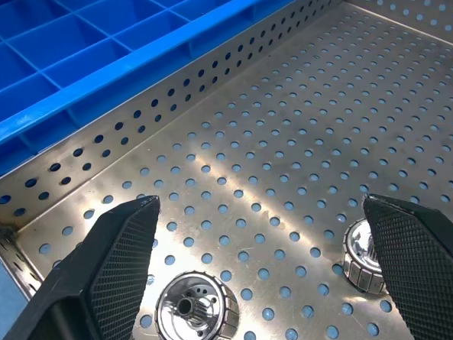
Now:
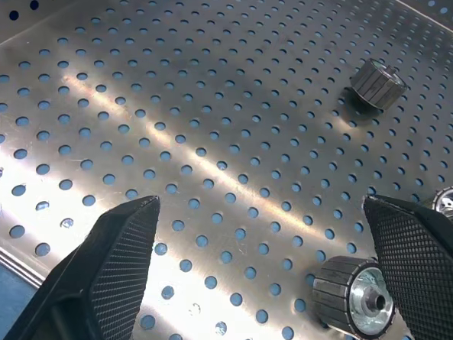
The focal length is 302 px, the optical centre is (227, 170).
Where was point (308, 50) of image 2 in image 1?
[421, 148]
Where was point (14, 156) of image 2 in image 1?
hidden
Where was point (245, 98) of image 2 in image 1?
[349, 208]
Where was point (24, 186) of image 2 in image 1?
hidden
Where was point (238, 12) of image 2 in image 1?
[342, 108]
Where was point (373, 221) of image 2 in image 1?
on the gripper
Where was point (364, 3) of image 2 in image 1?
out of view
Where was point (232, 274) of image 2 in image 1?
out of view
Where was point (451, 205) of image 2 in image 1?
out of view
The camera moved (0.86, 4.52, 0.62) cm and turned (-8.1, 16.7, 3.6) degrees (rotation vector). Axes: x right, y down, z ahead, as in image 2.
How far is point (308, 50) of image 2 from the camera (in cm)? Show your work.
Same point in image 1: (421, 148)
Lens distortion: small
Corrected for the turn = (421, 148) rotated by (8.1, -16.7, -3.6) degrees = (314, 101)
Disparity in y = 101 - 50 = 51 px
Pixels from centre = 101 - 170 = -69 px
Depth = (focal length * move down - pixels from centre * move ahead) / disparity = (302 * 4.52 - (-69) * 0.62) / 51 = (1365.04 - (-42.78)) / 51 = 1407.82 / 51 = 27.6 cm
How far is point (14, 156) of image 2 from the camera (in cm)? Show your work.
Same point in image 1: hidden, so can't triangulate
Depth by eye ≈ 16.4 cm
